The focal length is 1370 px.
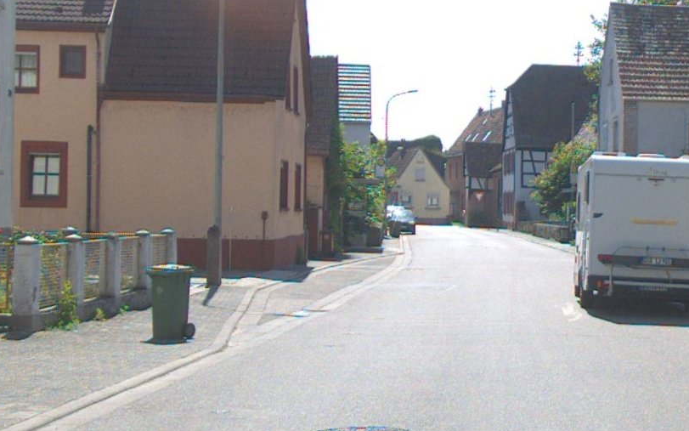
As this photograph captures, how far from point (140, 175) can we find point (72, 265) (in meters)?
17.8

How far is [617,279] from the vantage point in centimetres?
2320

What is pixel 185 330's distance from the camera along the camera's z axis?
734 inches

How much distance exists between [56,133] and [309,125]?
13.3 m

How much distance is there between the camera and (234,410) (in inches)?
457

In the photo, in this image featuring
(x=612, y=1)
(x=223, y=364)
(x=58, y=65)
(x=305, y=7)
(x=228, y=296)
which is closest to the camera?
(x=223, y=364)

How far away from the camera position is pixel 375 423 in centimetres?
1050

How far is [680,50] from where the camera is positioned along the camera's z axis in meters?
54.3

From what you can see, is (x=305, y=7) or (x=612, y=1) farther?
(x=612, y=1)

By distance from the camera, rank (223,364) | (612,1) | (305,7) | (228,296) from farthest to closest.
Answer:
1. (612,1)
2. (305,7)
3. (228,296)
4. (223,364)

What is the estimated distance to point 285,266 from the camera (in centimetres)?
3913

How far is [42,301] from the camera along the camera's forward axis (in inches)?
717

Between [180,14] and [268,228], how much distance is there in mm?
6389

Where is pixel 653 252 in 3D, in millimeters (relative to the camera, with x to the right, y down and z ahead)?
(5353, 609, 23387)

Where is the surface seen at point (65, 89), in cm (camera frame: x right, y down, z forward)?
(-735, -319, 3733)

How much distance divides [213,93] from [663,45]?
24.1 m

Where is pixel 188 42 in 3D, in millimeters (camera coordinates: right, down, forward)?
(-4263, -4519, 38354)

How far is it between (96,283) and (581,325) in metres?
7.36

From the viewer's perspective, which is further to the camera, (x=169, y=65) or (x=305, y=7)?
(x=305, y=7)

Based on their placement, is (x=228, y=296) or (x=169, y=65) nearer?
(x=228, y=296)

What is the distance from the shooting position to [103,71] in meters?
37.4

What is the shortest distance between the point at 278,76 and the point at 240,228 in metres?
4.07

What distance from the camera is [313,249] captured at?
1880 inches
